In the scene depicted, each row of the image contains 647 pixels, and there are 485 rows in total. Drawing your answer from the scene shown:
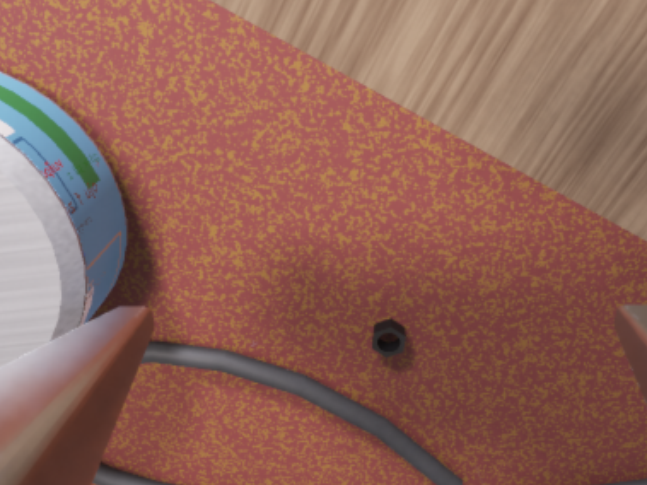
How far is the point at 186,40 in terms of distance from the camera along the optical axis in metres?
0.164

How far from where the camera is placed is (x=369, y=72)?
163mm

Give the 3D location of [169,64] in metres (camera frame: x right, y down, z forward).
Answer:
(-0.040, -0.046, 0.168)

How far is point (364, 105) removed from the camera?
16.7cm

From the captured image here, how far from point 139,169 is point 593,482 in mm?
180

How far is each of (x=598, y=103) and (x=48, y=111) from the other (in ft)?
0.463

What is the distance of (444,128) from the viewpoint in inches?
6.61

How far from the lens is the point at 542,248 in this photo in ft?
0.593

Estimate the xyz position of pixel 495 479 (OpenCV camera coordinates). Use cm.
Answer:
(5.9, 8.1, 22.1)

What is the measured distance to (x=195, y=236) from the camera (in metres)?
0.190

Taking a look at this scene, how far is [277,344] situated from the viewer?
204mm

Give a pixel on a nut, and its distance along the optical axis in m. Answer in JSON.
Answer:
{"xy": [388, 345], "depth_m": 0.198}

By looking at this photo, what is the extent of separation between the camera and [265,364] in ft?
0.669
